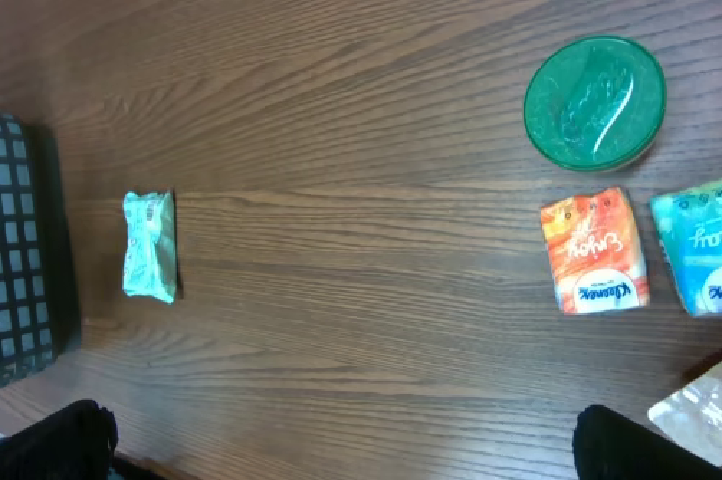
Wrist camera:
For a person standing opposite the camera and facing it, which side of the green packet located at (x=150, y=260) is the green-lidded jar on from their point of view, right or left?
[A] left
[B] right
A
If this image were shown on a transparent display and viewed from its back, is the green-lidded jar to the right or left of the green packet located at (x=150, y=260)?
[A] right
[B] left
B
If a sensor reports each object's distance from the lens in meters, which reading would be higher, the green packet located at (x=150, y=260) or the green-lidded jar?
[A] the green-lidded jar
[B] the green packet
B
